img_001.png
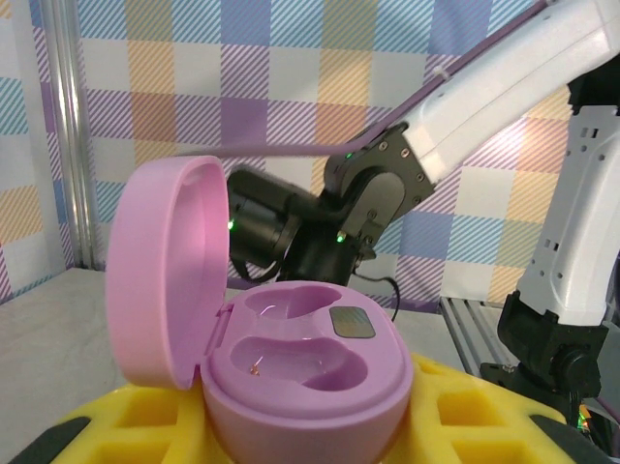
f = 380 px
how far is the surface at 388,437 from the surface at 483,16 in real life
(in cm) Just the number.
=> 70.8
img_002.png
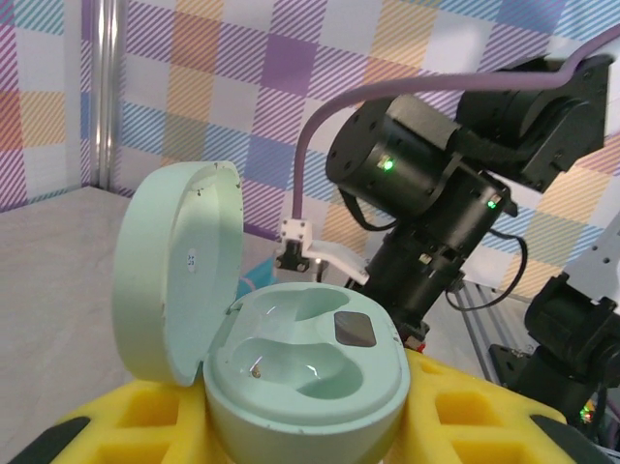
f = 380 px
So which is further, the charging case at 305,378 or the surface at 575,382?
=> surface at 575,382
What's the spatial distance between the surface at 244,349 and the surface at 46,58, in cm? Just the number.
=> 73.1
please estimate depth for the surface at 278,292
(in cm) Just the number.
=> 9.7
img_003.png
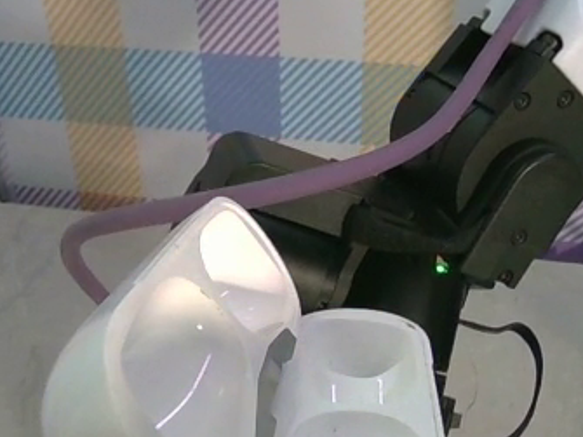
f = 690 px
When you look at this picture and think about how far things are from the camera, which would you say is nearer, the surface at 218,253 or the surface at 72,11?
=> surface at 218,253
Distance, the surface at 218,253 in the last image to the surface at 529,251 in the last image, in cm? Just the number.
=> 18.7
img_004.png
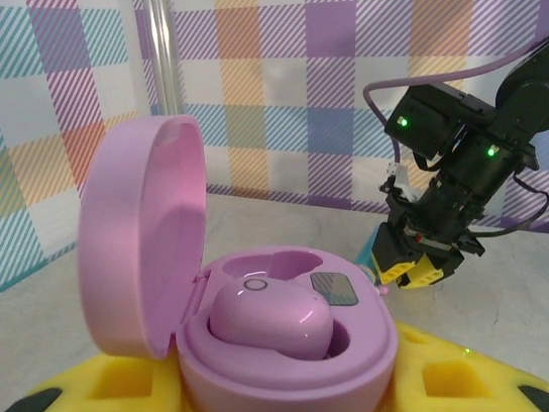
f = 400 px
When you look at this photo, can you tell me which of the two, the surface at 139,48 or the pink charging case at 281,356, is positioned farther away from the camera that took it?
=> surface at 139,48
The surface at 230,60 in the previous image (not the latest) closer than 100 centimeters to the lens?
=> yes
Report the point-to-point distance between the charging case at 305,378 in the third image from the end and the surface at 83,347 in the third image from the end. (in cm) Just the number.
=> 36.9
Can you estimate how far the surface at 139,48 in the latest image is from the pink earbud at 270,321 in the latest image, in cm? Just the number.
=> 80.3
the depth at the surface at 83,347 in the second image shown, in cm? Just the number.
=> 36.0
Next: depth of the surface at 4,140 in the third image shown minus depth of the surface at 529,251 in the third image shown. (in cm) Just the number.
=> 62.0
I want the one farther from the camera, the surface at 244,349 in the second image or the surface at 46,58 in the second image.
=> surface at 46,58 in the second image
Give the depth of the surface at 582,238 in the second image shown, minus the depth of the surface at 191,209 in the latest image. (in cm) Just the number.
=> 56.4
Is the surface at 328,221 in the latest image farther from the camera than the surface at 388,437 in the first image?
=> yes
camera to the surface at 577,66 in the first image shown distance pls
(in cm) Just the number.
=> 27.4
